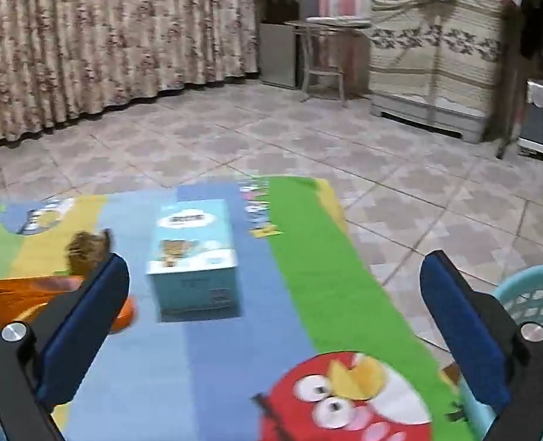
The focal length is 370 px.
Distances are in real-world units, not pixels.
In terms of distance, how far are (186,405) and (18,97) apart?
88.82 inches

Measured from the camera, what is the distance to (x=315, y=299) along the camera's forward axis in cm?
31.1

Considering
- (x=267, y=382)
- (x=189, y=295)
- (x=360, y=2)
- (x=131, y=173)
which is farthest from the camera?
(x=360, y=2)

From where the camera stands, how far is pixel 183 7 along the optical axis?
7.380ft

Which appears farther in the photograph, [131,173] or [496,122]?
[496,122]

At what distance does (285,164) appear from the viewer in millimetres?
1589

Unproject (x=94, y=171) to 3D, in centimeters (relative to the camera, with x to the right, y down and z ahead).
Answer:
(-82.6, -20.3, 155.9)

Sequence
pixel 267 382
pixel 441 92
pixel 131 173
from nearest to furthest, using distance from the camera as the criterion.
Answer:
1. pixel 267 382
2. pixel 131 173
3. pixel 441 92

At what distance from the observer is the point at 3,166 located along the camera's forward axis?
5.300 feet

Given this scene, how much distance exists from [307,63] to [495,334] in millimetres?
2628

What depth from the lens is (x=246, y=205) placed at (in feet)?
1.414

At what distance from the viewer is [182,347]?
0.268 meters

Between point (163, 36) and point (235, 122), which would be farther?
point (163, 36)

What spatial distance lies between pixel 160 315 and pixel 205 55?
263.8cm

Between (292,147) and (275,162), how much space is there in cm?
18.9

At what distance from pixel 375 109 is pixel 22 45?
2.197 m

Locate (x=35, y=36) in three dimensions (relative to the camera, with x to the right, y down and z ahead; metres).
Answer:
(-1.409, -1.013, 1.625)

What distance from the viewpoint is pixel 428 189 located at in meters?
1.384

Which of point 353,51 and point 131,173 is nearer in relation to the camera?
point 131,173

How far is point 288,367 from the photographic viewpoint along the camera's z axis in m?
0.255

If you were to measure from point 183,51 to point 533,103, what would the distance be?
7.688 feet

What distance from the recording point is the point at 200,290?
29.1 cm

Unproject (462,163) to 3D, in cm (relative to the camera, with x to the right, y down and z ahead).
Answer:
(91.5, -24.1, 156.9)
